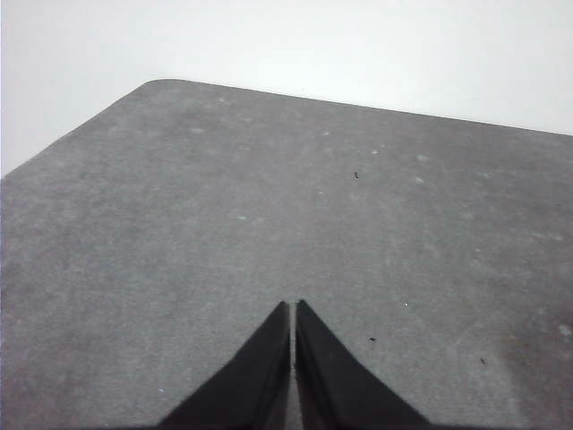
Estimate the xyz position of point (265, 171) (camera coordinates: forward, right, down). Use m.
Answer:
(0.473, -0.032, -0.051)

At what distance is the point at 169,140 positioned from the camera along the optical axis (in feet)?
1.693

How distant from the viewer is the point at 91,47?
69.8 centimetres

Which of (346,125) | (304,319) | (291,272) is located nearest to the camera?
(304,319)

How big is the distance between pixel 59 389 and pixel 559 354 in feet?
1.043

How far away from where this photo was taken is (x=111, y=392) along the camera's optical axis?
22.3 centimetres

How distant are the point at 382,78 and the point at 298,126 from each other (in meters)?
0.205

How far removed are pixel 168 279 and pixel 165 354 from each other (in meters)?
0.068

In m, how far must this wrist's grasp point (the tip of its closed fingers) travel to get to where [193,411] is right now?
0.056

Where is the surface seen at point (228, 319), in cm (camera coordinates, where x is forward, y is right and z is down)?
(27.7, -4.4, 7.1)

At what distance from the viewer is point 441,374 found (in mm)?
258

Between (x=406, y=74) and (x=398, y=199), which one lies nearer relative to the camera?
(x=398, y=199)

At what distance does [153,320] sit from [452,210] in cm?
32.6

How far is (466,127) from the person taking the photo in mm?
693

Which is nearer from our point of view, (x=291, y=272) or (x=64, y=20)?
(x=291, y=272)

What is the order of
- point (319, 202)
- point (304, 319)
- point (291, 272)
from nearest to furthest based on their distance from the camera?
point (304, 319) → point (291, 272) → point (319, 202)

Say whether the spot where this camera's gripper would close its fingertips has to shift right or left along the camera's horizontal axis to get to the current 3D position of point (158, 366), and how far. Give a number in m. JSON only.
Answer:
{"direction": "left", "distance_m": 0.081}

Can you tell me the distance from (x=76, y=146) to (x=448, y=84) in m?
0.589

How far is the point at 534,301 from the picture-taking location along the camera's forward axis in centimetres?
32.9

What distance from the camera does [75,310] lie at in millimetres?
269

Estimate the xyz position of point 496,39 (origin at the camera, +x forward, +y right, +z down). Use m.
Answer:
(0.666, 0.331, -0.287)

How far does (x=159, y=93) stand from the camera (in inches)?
26.06

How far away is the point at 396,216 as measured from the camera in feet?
1.378

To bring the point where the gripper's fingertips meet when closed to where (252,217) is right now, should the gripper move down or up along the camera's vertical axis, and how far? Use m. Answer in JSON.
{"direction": "up", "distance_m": 0.028}

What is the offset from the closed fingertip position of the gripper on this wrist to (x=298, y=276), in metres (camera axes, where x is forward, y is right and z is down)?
(0.199, 0.003, 0.019)

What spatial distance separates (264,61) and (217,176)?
0.338 meters
